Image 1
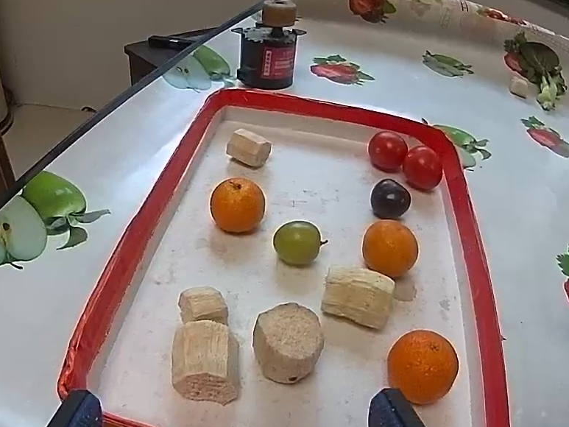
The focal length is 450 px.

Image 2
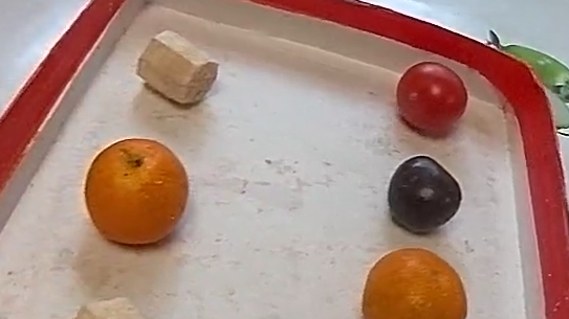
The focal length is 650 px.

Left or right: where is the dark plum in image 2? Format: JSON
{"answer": "right"}
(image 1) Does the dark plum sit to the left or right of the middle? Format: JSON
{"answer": "right"}
